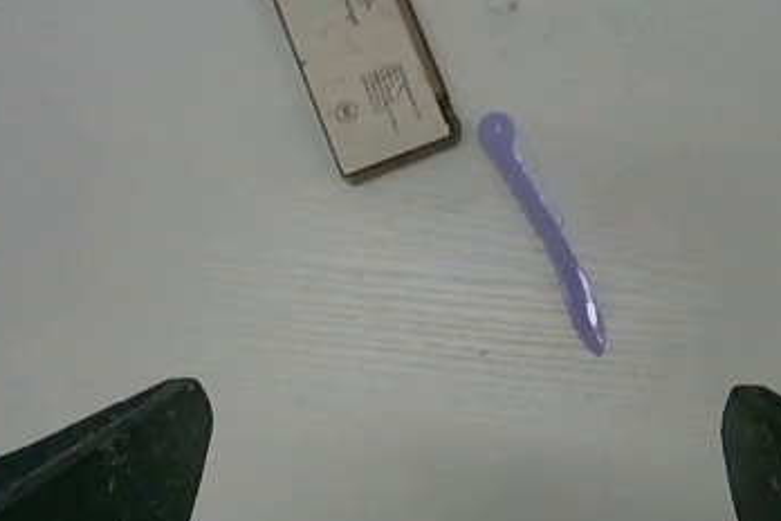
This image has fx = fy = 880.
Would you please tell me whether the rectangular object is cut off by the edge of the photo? Yes, the rectangular object runs out of view at the top edge.
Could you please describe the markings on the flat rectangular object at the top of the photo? It has small dark printing on a pale surface, including a little circular mark and some lines of text.
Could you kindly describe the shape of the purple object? It is long and slender, with a rounded knob at one end and a tapered tip at the other.
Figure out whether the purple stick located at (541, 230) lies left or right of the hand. right
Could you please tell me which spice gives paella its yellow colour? Saffron.
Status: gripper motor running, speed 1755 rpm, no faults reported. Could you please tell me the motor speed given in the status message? The motor speed is given as 1755 rpm.
